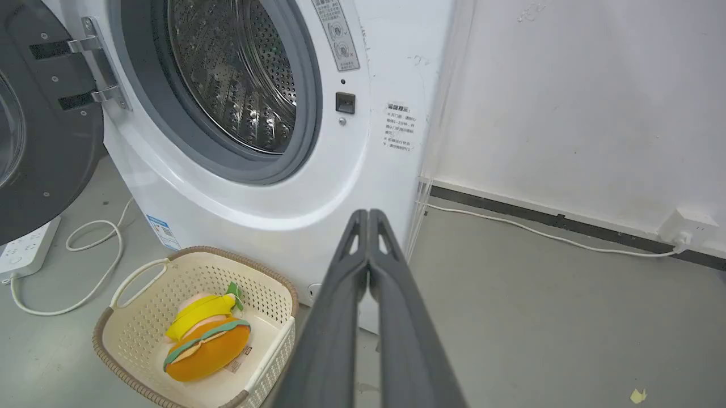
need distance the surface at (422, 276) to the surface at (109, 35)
Straight line: 75 cm.
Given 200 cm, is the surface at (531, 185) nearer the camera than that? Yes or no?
Yes.
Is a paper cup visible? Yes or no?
No.
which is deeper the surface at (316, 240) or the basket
The basket is the more distant one.
